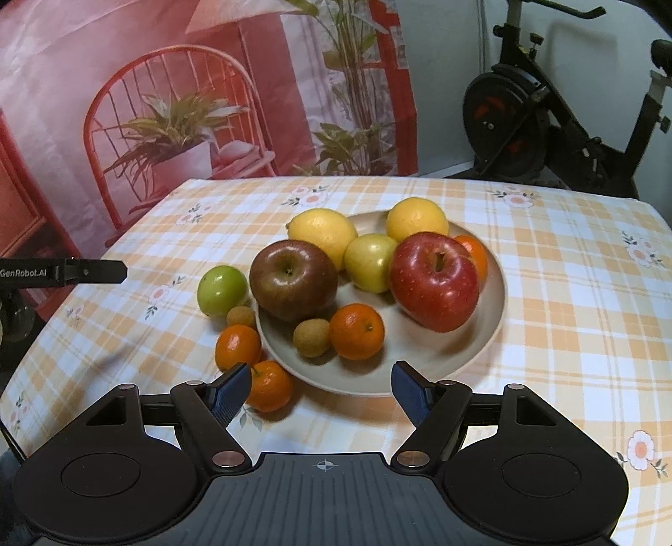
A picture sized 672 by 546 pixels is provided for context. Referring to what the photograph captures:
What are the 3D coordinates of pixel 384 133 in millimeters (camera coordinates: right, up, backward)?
(186, 477, -835)

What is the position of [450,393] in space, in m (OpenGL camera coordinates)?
(0.038, -0.030, -0.085)

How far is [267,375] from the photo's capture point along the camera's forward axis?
19.4 centimetres

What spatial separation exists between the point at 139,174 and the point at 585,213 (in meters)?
0.790

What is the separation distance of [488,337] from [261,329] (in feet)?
0.511

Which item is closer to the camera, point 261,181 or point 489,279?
point 489,279

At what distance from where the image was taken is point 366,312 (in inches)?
7.92

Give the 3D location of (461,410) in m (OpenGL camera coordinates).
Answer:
(0.038, -0.032, -0.074)

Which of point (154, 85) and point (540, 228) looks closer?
point (540, 228)

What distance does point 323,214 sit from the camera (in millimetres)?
257

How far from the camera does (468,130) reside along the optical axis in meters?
1.145

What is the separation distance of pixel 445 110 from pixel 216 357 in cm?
144.9

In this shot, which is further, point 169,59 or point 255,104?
point 255,104

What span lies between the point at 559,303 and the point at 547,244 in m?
0.082

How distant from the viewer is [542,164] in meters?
0.891

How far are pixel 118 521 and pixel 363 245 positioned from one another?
0.735 ft

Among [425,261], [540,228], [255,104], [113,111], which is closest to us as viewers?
[425,261]

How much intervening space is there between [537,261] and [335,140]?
0.685m

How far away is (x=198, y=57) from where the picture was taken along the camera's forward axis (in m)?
0.481

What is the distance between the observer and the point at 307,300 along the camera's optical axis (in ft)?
0.695

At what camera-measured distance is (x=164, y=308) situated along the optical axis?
0.311 metres

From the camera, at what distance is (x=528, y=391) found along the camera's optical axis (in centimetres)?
7.7

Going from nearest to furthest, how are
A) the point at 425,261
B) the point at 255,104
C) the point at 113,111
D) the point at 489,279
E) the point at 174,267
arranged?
the point at 425,261 < the point at 489,279 < the point at 174,267 < the point at 113,111 < the point at 255,104
